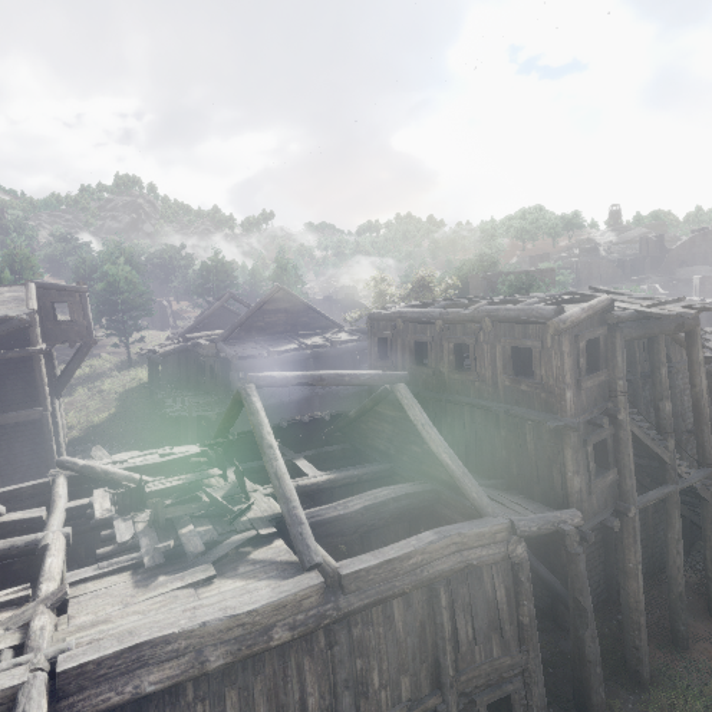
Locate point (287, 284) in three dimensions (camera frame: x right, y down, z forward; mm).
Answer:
(-7068, -7307, 46029)

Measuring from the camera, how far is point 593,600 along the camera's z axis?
1707 cm

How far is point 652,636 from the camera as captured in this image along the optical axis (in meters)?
16.2

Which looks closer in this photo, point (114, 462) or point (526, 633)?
point (526, 633)

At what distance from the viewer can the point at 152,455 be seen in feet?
53.7

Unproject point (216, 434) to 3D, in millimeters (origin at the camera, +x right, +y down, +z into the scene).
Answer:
(-4707, 2580, 15239)

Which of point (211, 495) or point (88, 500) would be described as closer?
point (211, 495)

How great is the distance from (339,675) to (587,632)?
708cm

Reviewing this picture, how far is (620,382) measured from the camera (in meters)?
13.7

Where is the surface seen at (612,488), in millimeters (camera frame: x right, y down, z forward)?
(7192, 3704, 13974)

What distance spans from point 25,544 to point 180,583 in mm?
4494

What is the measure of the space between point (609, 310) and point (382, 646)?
10.4 m

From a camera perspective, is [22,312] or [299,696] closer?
[299,696]

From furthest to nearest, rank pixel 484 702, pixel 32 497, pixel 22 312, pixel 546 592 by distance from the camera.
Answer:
pixel 22 312 → pixel 546 592 → pixel 32 497 → pixel 484 702

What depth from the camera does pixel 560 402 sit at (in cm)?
1278

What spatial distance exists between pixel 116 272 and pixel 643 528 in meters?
39.5

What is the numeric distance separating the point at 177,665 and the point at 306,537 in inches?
119

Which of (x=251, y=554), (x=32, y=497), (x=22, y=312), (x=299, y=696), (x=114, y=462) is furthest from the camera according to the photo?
(x=22, y=312)

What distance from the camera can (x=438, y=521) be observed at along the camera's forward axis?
43.4 ft

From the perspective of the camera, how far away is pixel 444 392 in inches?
651

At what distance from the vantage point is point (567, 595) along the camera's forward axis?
13693mm

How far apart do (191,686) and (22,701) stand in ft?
8.03

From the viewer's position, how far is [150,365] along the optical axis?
31.8 metres
